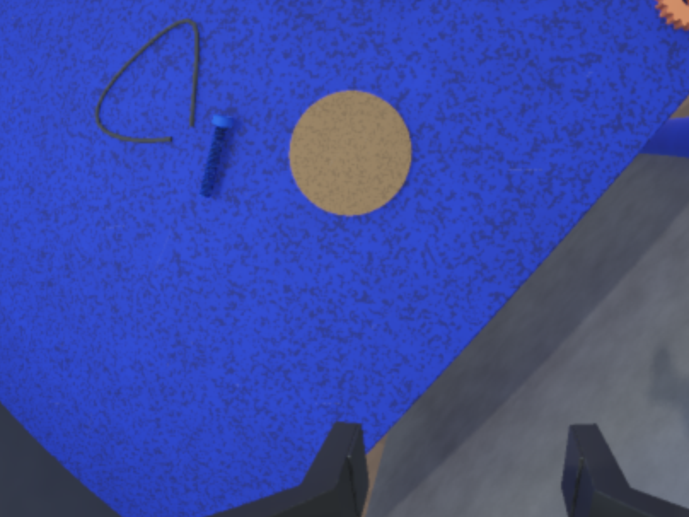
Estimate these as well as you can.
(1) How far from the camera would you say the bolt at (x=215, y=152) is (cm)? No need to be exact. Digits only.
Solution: 42
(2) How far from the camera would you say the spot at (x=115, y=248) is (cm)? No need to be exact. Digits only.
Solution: 49
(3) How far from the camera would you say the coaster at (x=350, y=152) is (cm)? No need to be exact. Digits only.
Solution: 40
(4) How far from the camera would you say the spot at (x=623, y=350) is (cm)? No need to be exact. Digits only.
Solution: 50
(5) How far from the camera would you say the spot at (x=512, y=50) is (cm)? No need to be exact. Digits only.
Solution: 35
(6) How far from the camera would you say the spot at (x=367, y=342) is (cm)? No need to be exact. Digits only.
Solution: 44
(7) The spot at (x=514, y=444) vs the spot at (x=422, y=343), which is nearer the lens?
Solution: spot at (x=422, y=343)
